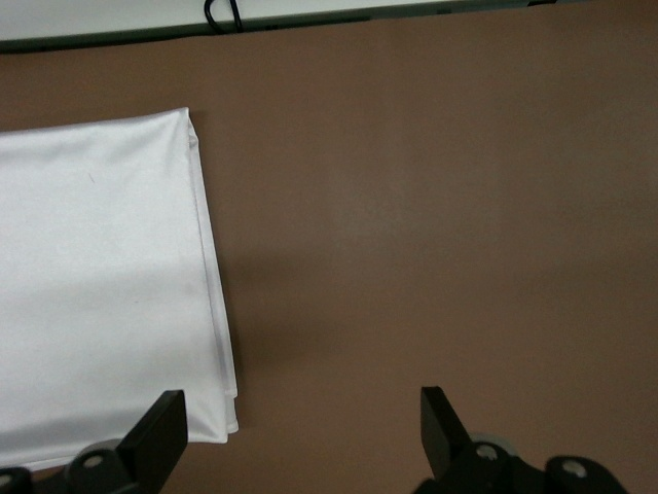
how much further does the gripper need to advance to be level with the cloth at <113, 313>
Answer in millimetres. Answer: 255 millimetres
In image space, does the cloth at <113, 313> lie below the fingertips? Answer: no
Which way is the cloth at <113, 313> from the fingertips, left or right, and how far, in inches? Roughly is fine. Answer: 9 inches left
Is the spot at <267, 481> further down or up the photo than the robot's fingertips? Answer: down
